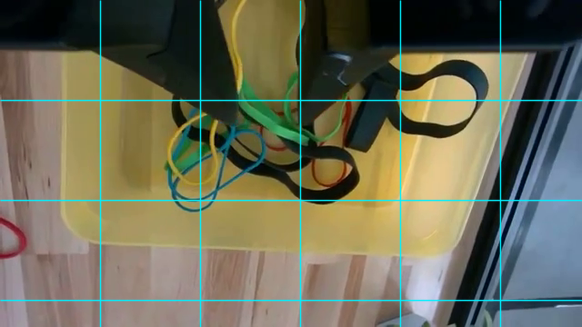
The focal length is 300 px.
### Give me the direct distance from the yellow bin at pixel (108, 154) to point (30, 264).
10 centimeters.

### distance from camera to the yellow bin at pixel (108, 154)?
21 centimeters.

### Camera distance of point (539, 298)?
181 centimeters.

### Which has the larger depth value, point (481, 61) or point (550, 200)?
Point (550, 200).

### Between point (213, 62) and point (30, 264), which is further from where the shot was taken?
Point (30, 264).

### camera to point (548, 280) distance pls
178 centimeters.

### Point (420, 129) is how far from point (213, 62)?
20 centimeters.

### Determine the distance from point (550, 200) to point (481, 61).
192 centimeters.

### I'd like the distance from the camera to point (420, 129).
23 centimeters.

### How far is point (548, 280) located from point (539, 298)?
13 centimeters.

